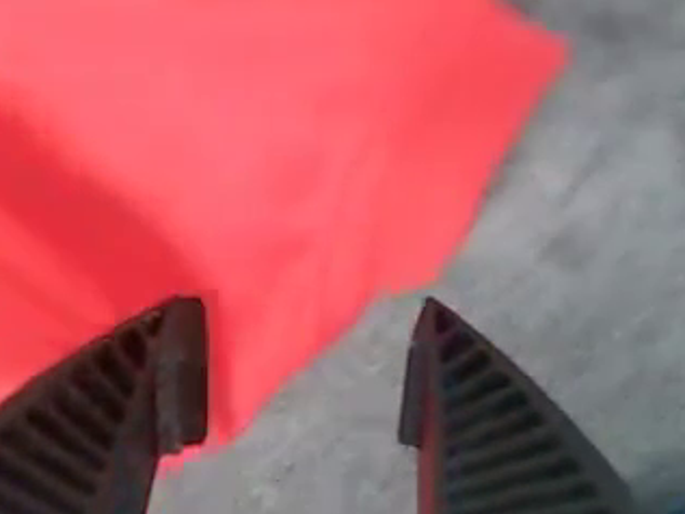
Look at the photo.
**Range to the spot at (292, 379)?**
23.6 cm

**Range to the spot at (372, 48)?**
19.8 cm

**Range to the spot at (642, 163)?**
21.6 cm

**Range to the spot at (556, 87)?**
20.6 cm

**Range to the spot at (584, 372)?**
24.0 cm

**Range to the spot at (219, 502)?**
25.2 cm

